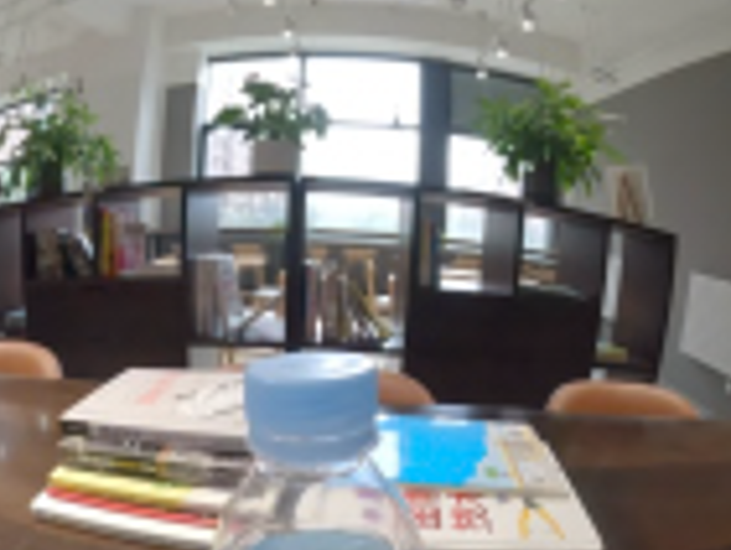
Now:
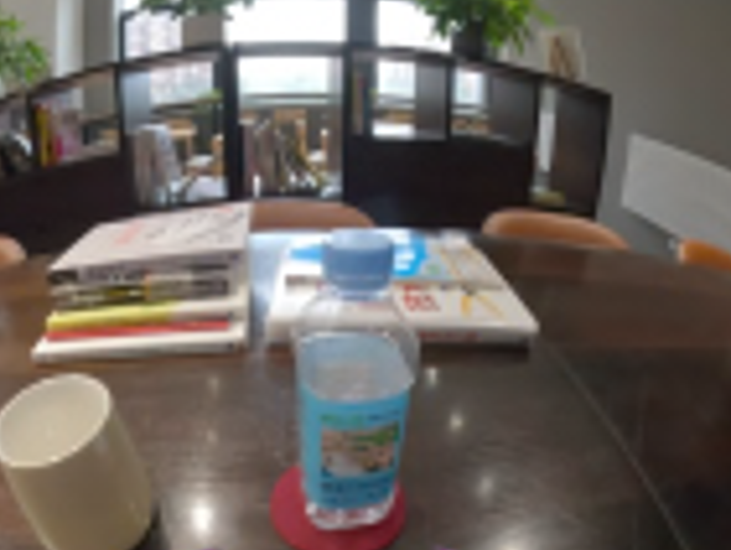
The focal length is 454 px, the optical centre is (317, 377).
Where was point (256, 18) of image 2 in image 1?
[329, 149]
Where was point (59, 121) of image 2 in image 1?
[123, 231]
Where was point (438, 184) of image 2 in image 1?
[502, 342]
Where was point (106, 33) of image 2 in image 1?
[186, 143]
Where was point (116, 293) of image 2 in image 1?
[127, 463]
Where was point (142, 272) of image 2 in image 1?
[158, 446]
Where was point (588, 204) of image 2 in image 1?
[651, 359]
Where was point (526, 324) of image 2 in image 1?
[591, 546]
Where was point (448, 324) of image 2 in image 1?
[500, 548]
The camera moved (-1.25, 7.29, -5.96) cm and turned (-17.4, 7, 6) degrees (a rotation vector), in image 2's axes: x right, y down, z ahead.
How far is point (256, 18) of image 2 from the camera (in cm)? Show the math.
Same point in image 1: (329, 149)
Lens distortion: too large to triangulate
Estimated depth: about 426.4 cm
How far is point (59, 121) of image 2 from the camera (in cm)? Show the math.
Same point in image 1: (123, 231)
Lens distortion: too large to triangulate
Estimated depth: about 124.7 cm
